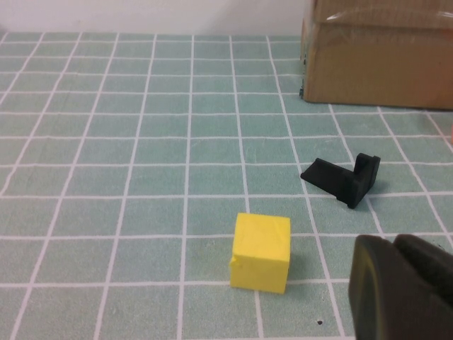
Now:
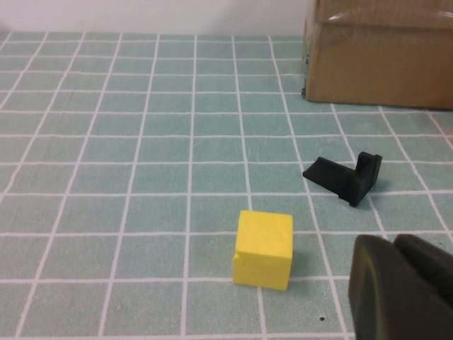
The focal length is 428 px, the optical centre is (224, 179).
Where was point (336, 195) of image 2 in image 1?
[334, 196]
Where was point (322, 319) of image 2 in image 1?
[320, 322]
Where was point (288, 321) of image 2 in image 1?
[285, 325]
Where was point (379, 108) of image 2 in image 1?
[378, 108]
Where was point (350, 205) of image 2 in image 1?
[348, 207]
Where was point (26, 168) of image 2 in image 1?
[21, 171]
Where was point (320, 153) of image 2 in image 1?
[319, 154]
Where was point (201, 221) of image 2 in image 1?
[198, 223]
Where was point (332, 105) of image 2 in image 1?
[330, 106]
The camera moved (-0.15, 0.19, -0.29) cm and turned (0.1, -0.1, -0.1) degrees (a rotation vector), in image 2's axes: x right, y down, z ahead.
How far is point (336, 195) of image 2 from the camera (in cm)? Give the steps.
Same point in image 1: (334, 196)
Lens distortion: small
With the camera's turn undone = (334, 196) rotated by (-0.1, 0.1, 0.1) degrees = (335, 197)
Shift in y = 197 - 195 = 2 px, too small to triangulate
Estimated depth ≈ 34.4 cm
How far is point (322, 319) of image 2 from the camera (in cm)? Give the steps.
Same point in image 1: (320, 322)
Lens distortion: small
With the camera's turn undone = (320, 322) rotated by (-0.1, 0.1, 0.1) degrees = (321, 323)
Shift in y = 323 - 319 = 4 px, too small to triangulate
Estimated depth ≈ 26.3 cm
